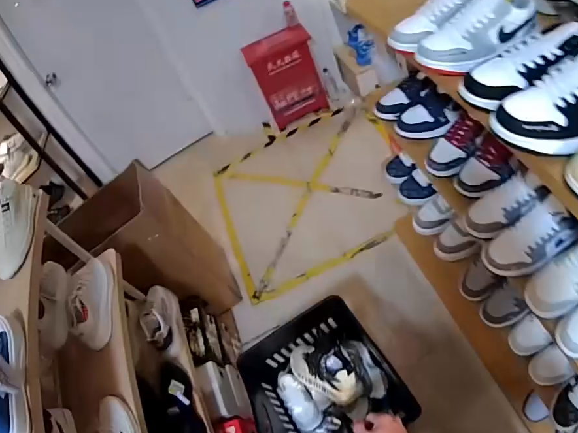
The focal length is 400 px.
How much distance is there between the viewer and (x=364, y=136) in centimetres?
190.1

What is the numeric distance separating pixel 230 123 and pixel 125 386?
1592 mm

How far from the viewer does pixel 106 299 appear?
95.7 centimetres

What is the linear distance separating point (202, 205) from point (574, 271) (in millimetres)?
1810

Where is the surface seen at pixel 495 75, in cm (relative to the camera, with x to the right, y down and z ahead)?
(26.9, -20.1, 47.3)

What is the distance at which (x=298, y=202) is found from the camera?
1853 millimetres

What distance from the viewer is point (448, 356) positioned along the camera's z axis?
1191 mm

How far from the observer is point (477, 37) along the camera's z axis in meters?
0.541

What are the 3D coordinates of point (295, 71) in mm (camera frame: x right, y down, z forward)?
(4, -705, 1884)

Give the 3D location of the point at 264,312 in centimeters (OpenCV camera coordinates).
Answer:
(-10.4, 37.4, 156.3)

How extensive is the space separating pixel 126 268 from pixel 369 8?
101.3cm

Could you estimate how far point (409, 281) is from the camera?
137.6cm

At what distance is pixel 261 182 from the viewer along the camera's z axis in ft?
6.561

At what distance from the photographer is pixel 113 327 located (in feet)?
3.036

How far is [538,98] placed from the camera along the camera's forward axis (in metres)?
0.419
